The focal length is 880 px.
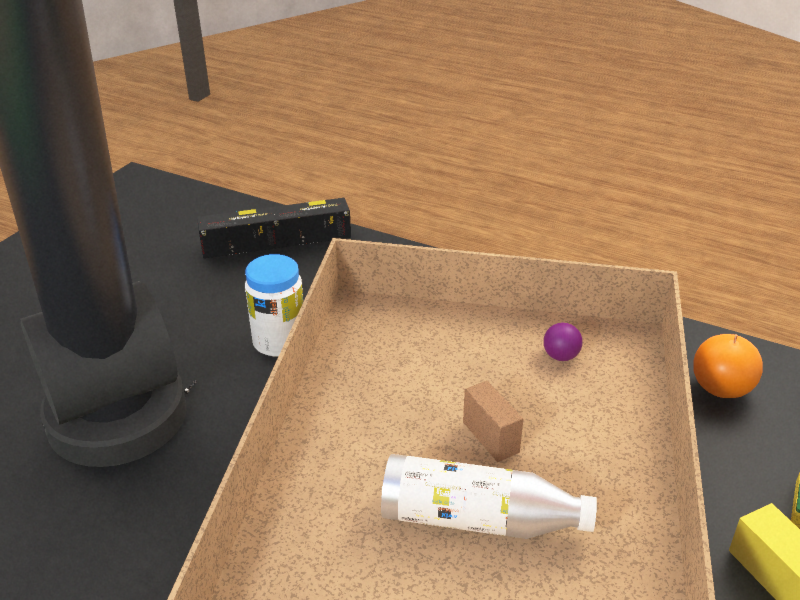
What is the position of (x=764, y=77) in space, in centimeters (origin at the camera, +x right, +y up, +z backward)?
(153.1, 93.4, -368.2)

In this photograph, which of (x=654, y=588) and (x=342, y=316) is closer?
(x=654, y=588)

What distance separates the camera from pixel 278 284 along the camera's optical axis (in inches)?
36.55

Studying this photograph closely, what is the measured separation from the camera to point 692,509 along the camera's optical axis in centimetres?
74.3

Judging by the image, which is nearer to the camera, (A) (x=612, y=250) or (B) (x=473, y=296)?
(B) (x=473, y=296)

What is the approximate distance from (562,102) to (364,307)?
2651 mm

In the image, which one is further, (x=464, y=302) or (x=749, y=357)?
(x=464, y=302)

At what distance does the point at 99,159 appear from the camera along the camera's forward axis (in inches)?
26.68

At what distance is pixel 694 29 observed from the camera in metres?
4.145

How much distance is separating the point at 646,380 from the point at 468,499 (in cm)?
29.7

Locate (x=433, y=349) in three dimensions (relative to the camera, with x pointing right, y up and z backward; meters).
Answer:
(0.038, -0.056, -0.994)

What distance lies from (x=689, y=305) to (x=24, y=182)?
2.063m

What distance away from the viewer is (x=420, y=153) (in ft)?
10.323

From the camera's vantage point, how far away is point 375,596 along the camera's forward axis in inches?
28.99

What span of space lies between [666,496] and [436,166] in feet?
7.683

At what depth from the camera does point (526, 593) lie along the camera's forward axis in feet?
2.421

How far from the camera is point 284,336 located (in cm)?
96.8
